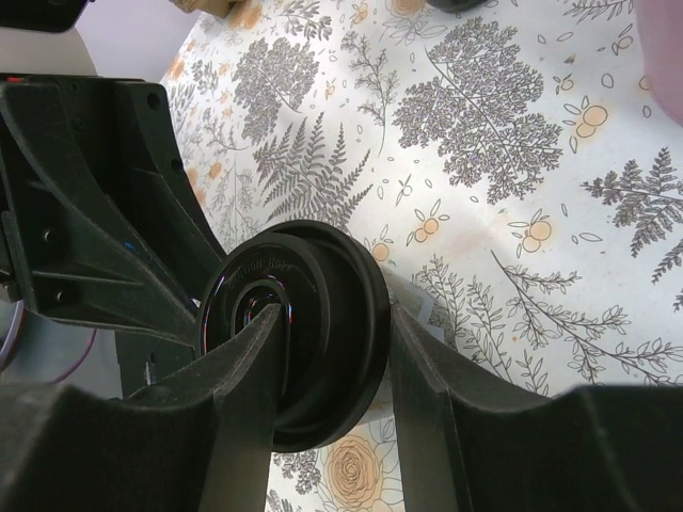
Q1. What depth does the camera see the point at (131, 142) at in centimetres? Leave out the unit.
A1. 19.6

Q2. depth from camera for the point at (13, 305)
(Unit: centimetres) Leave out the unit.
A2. 71.4

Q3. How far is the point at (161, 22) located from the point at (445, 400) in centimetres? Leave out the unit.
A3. 71.7

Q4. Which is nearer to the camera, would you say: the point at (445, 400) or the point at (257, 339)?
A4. point at (445, 400)

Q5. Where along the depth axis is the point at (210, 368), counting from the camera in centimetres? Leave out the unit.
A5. 8.9

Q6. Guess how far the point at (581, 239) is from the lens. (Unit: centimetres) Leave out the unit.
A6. 18.9

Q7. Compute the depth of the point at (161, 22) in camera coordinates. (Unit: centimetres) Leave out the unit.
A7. 61.1

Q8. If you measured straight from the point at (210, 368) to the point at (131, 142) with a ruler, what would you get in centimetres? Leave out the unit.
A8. 15.0

